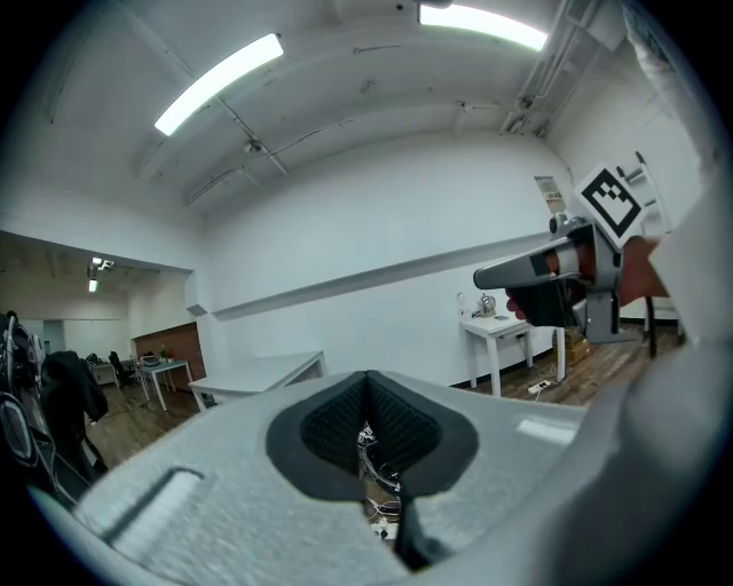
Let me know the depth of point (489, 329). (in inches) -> 44.0 in
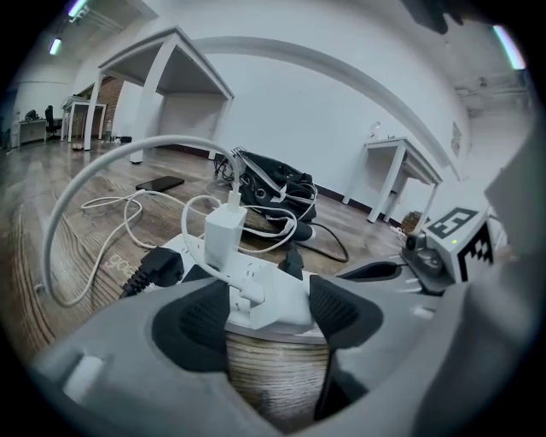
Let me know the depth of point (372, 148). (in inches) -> 43.0 in
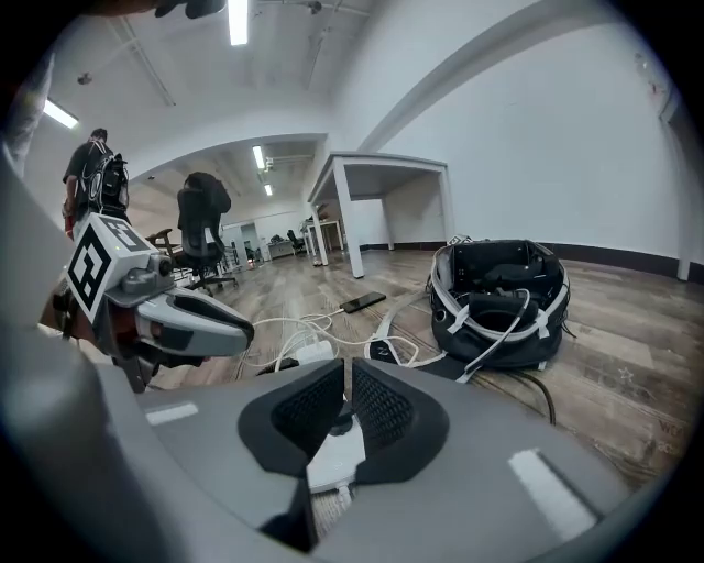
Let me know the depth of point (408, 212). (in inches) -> 67.9 in
